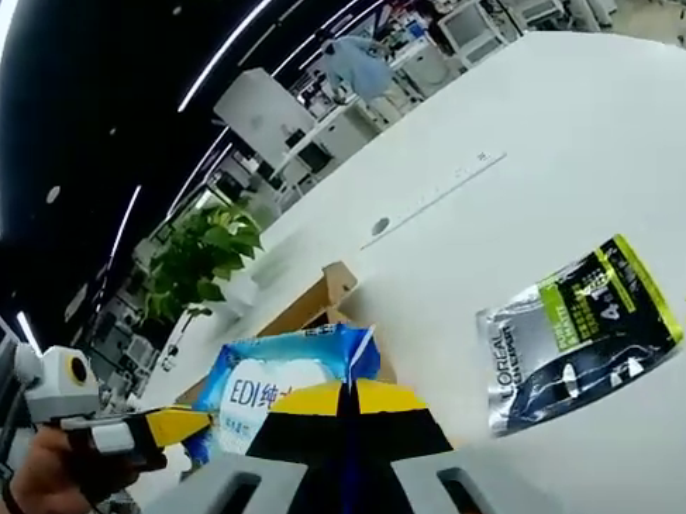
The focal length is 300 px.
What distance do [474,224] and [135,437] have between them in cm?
40.3

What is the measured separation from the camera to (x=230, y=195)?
584.4cm

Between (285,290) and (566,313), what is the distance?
0.56 m

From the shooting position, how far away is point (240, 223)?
760 mm

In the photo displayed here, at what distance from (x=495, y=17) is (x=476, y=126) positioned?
3.08m

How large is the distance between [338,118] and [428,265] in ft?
9.63

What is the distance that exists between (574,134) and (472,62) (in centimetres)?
224.5

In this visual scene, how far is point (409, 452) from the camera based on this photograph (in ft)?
0.21

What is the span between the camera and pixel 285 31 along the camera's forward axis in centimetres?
420.7

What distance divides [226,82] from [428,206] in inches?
222.06

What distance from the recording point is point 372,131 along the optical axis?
321.3 cm

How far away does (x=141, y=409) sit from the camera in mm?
1106

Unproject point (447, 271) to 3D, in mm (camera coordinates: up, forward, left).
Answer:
(-17, 328, -120)

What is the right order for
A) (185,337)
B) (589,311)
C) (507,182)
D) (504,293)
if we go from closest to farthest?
1. (589,311)
2. (504,293)
3. (507,182)
4. (185,337)

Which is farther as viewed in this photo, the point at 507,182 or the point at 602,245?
the point at 507,182

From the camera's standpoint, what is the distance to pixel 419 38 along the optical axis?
385.7 centimetres

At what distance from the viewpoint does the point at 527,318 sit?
213mm

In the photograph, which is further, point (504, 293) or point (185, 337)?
point (185, 337)

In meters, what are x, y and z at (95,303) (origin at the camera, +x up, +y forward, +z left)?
(-1.044, 4.743, 5.410)

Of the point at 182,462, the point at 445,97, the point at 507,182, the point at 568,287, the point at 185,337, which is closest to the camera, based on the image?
the point at 568,287

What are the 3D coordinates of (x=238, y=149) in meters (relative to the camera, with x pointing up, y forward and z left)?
(2.215, 5.624, 2.173)

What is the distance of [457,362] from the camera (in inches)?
9.50

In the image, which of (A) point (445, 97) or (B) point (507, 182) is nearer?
(B) point (507, 182)
